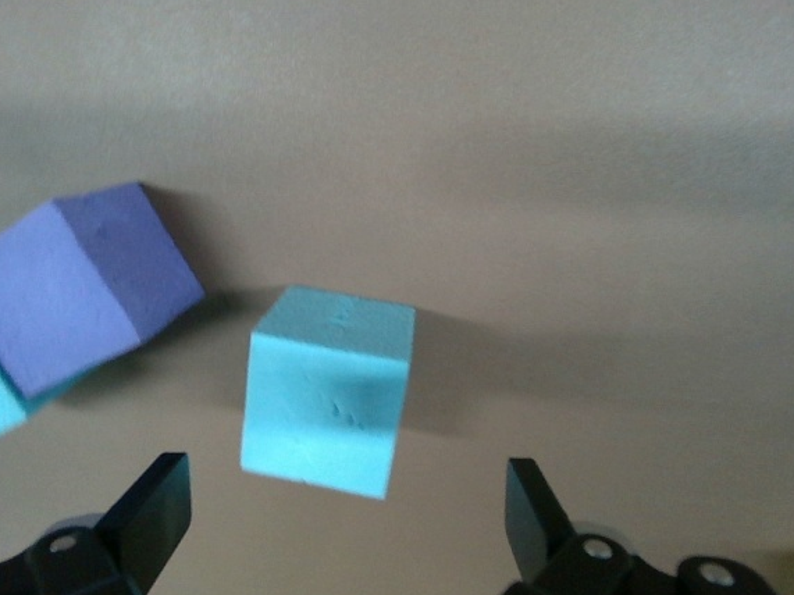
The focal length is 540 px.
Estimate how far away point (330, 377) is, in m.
0.196
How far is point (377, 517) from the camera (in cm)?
28.6
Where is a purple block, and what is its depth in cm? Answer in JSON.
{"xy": [74, 284], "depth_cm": 19.5}
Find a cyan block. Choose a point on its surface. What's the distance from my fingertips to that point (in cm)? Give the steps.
Where the fingertips would meet: pixel (348, 486), depth ~ 16.4 cm
Cyan block: pixel (330, 391), depth ~ 19.8 cm
Ahead = object depth - fingertip depth = 19.8 - 16.4 = 3.4 cm
Right of the fingertips ~ -0.9 cm
Down from the fingertips ~ -2.2 cm
Distance = sqrt(ahead**2 + right**2 + down**2) = sqrt(3.4**2 + (-0.9)**2 + (-2.2)**2) = 4.1 cm
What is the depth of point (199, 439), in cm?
28.2
